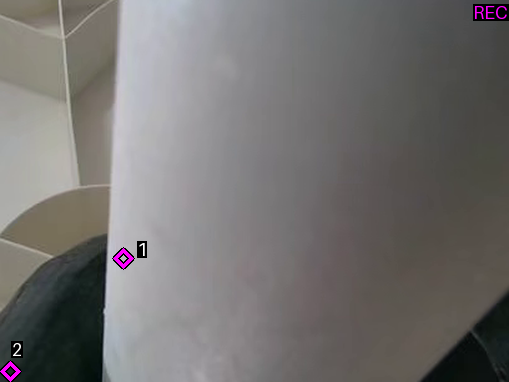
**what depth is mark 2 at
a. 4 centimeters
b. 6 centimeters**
b.

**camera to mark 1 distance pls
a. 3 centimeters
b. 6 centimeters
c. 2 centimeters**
b.

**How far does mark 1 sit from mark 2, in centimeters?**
2 centimeters

